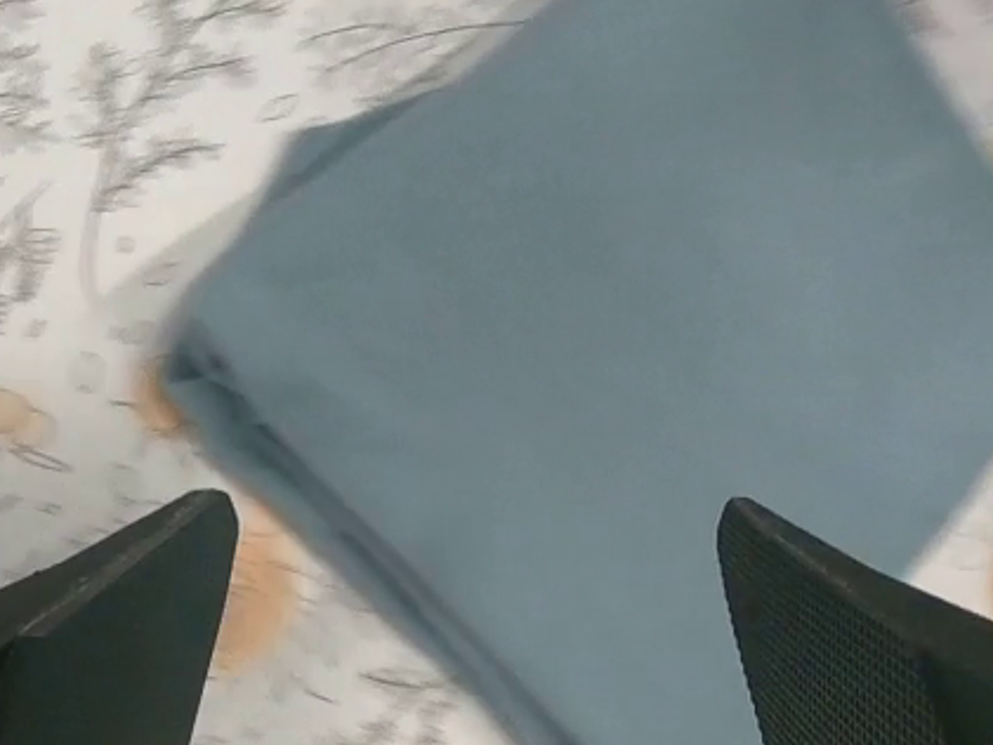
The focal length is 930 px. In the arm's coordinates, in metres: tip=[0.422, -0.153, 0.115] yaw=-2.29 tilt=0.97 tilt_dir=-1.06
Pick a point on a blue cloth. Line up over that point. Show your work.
Blue cloth: at (692, 258)
Where the gripper would land: (304, 476)
Offset right in the picture ≈ 0.120 m
Offset up in the picture ≈ 0.064 m
Picture right, in the arm's axes = (cos(yaw), sin(yaw)) = (cos(-2.29), sin(-2.29)) = (-0.659, -0.752)
Picture up, in the arm's axes = (-sin(yaw), cos(yaw)) = (0.752, -0.659)
Move = offset right * picture right + offset up * picture up = 0.120 * (-0.659, -0.752) + 0.064 * (0.752, -0.659) = (-0.031, -0.132) m
Target = tip + move = (0.422, -0.153) + (-0.031, -0.132) = (0.391, -0.285) m
Length of the move = sqrt((-0.031)^2 + (-0.132)^2) = 0.136 m
Lined up before the move (within 0.02 m)? 0.136 >= 0.02, so no
